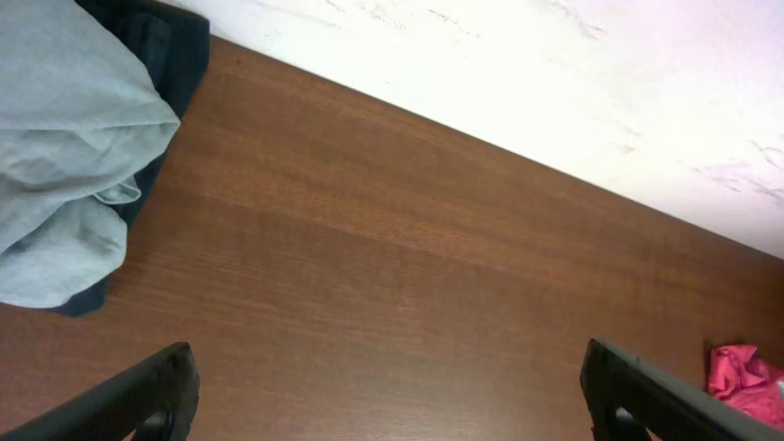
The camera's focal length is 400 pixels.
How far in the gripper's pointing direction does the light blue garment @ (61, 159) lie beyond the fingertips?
16.8 cm

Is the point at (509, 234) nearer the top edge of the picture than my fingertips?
yes

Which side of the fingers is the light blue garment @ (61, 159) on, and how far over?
left by 20.8 cm

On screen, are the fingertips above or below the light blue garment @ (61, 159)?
below

